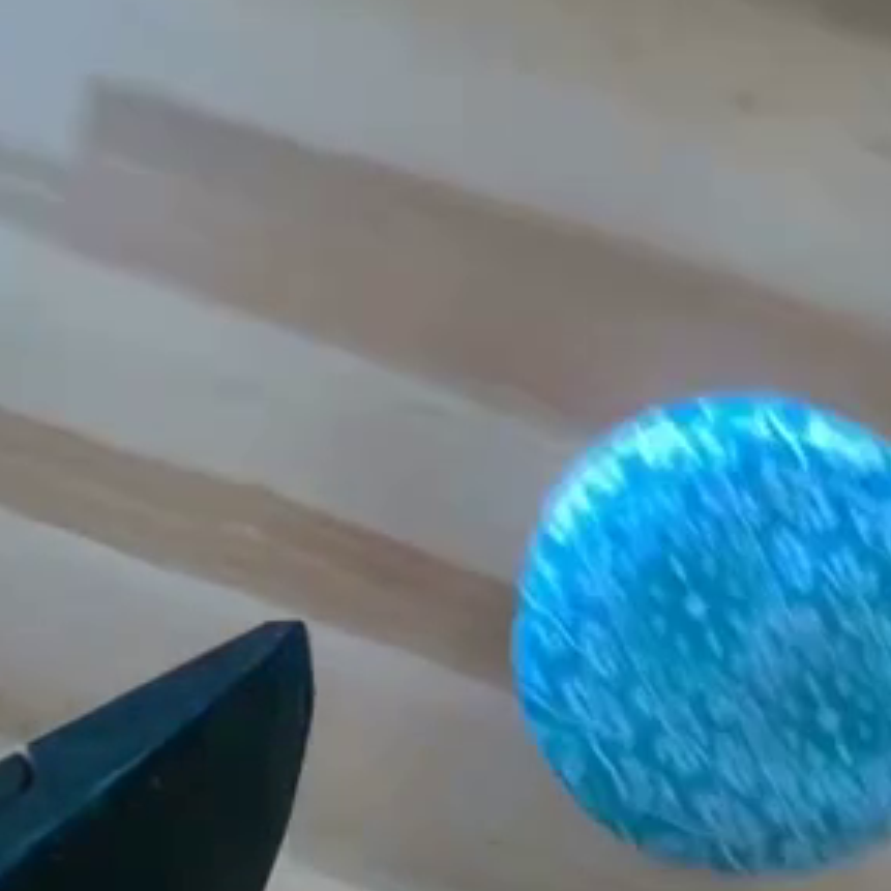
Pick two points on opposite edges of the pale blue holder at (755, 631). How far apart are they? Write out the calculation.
Real span ≈ 6.3 cm
Edge pixels: (754, 395), (754, 870)
Span in the image = 870 − 395 = 475 px
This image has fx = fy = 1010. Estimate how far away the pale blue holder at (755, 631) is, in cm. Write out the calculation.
Distance from the camera = focal length × real span ÷ span in the image = 1010 × 6.3 ÷ 475 = 13.4 cm
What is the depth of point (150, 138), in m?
0.157
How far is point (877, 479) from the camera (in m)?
0.123
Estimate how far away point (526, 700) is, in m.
0.128
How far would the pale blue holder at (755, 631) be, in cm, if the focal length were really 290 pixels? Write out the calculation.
Distance from the camera = focal length × real span ÷ span in the image = 290 × 6.3 ÷ 475 = 3.8 cm
